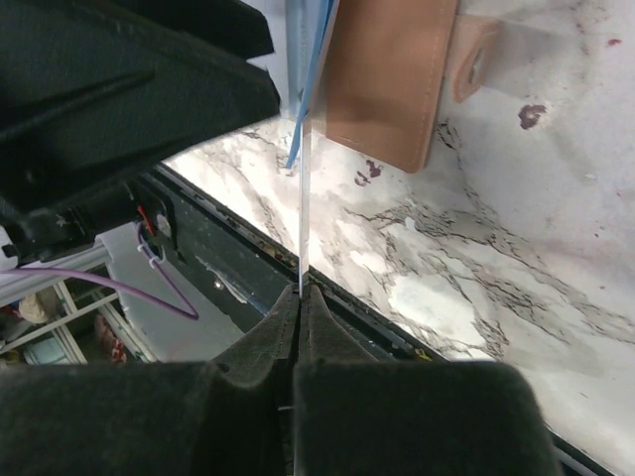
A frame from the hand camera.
<question>Could you tell me how far apart the card holder near column 389, row 79 and the point at column 345, row 201 really are?</question>
<answer>8 centimeters</answer>
<question>Compute the depth of the card holder near column 389, row 79 in camera coordinates.</question>
<answer>17 centimeters</answer>
<question>Along the camera's optical axis, how much farther is the point at column 379, row 332 than the point at column 457, row 134?</question>
<answer>10 centimeters</answer>
<question>From the camera, how far is the point at column 10, row 325?</question>
<answer>219 centimeters</answer>
<question>Can you tell me which is farther away, the point at column 540, row 395 or the point at column 90, row 313?</question>
<answer>The point at column 90, row 313</answer>
<question>how far away is the point at column 71, row 27 from the camera in this shot</question>
<answer>9 centimeters</answer>
<question>In this picture, how far from the camera is the point at column 345, row 201?</question>
<answer>23 centimeters</answer>
